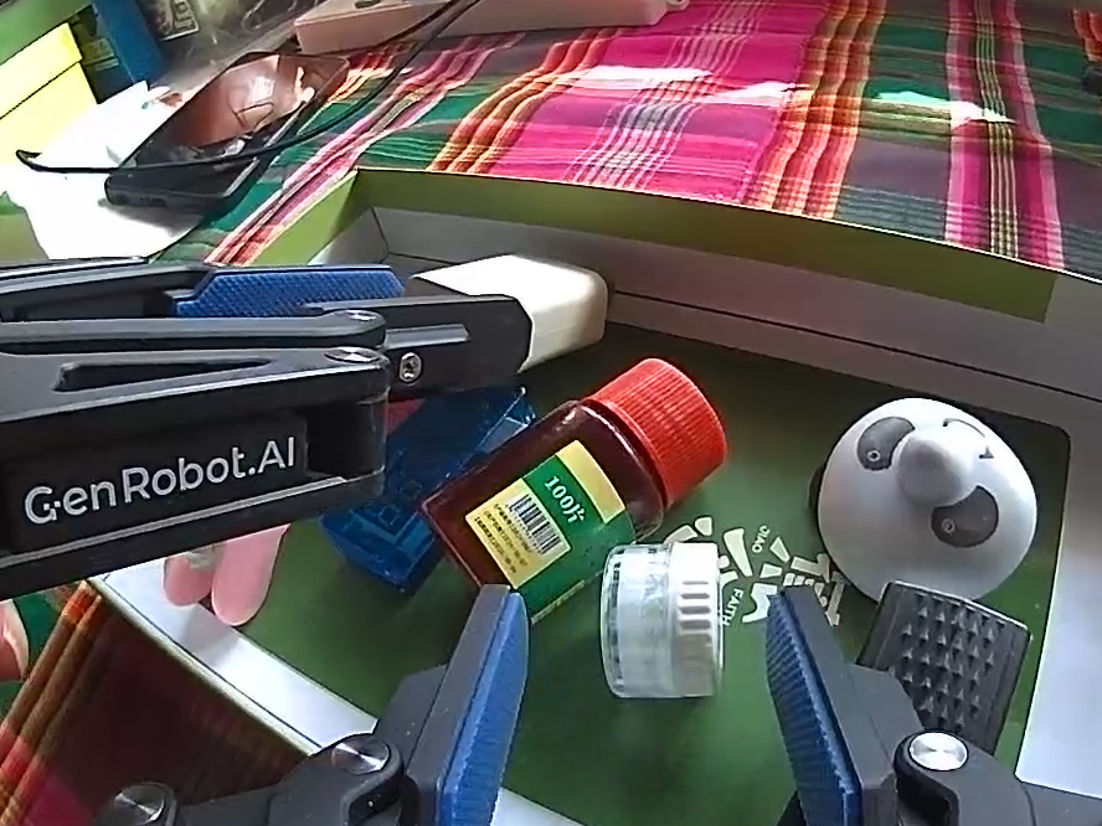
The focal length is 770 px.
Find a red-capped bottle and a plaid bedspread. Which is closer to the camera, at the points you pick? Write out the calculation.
Red-capped bottle: at (592, 476), depth ≈ 13.6 cm
Plaid bedspread: at (861, 97), depth ≈ 28.0 cm
Compare the depths: 13.6 < 28.0
Closer to the camera: red-capped bottle
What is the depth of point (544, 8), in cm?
37.9
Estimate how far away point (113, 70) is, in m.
0.482
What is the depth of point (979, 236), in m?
0.218
